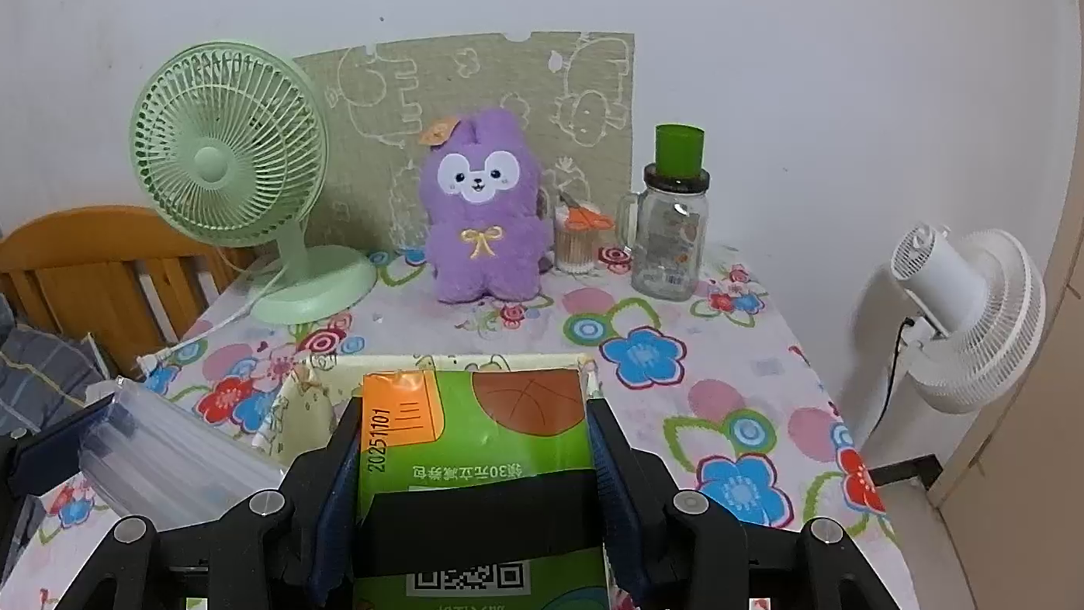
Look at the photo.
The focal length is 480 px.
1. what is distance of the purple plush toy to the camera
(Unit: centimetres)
50.1
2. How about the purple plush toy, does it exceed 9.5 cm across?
Yes
